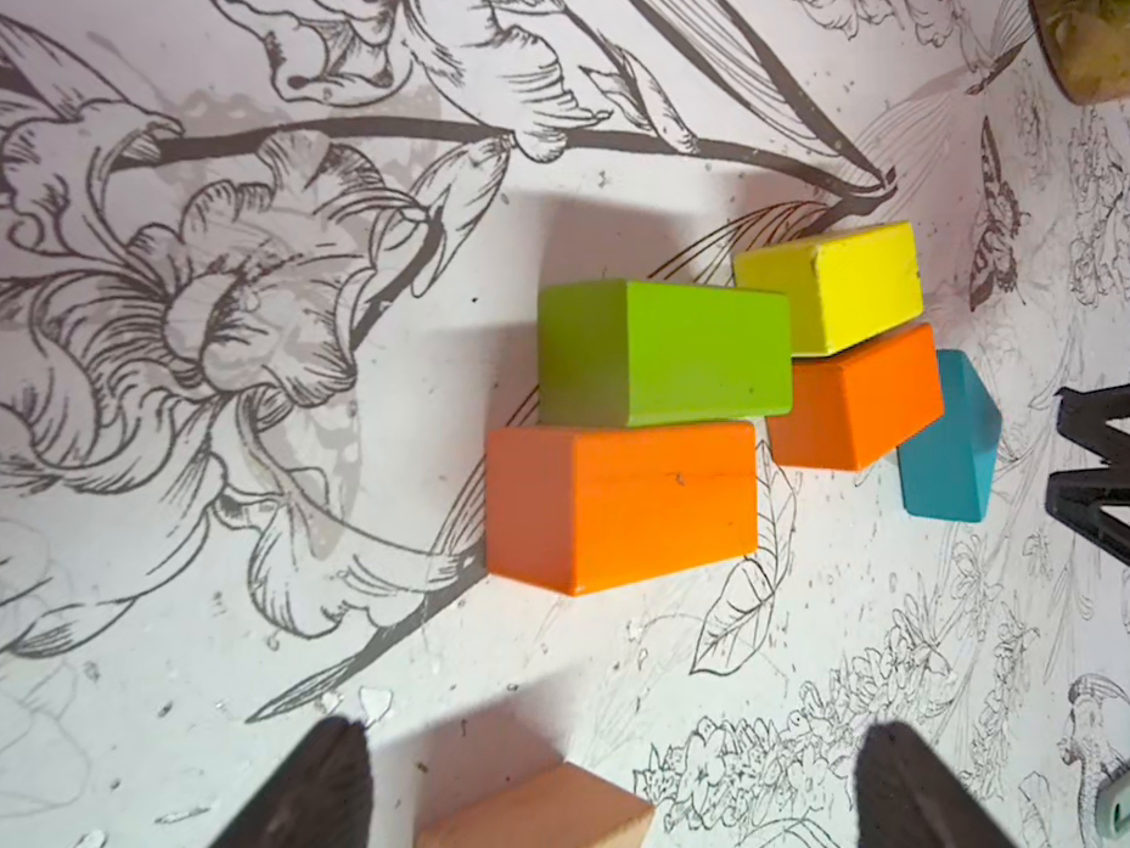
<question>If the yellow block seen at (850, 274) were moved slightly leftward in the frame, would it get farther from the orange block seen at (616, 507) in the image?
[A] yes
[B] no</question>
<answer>[B] no</answer>
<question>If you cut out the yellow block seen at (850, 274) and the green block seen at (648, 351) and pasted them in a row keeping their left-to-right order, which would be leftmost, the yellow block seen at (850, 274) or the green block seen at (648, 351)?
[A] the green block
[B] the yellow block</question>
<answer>[A] the green block</answer>
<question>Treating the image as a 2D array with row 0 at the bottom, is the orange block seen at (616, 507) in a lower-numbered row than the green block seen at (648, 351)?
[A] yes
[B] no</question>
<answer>[A] yes</answer>
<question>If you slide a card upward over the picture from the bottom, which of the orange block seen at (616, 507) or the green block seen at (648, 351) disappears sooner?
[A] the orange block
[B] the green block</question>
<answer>[A] the orange block</answer>
